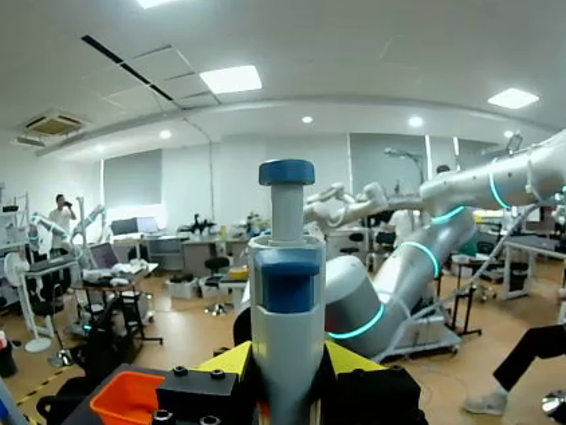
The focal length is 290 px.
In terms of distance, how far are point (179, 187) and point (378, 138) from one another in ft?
13.079

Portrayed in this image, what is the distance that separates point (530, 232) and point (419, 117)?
2.612 m

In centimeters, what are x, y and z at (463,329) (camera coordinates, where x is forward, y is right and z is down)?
(206.8, 165.9, 103.2)

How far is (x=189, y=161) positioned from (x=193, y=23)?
3751mm

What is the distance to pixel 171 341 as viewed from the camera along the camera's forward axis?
2.319 m

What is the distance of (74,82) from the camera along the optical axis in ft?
6.889

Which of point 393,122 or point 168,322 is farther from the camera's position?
point 393,122

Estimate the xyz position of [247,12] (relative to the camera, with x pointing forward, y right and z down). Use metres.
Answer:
(1.718, -0.262, -1.488)

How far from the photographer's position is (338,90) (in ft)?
11.204

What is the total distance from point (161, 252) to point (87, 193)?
2305 millimetres

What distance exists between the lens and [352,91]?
11.259ft

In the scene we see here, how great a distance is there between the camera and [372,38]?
81.84 inches

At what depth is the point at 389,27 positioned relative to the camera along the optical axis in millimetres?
1869

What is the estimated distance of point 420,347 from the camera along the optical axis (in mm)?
1791

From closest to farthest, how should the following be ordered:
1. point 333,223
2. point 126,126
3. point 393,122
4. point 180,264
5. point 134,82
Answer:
point 333,223
point 134,82
point 126,126
point 393,122
point 180,264

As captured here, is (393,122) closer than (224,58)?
No

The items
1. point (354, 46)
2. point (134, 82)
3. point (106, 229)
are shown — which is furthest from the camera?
point (106, 229)

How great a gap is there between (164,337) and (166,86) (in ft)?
8.823

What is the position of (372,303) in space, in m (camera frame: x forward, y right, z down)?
(0.392, 0.132, 0.134)

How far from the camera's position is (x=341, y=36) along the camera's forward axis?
210.9 centimetres

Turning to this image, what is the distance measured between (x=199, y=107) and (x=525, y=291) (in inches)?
200.40

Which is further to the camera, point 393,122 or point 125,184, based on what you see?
point 125,184

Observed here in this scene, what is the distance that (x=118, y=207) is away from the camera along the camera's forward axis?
17.678 feet
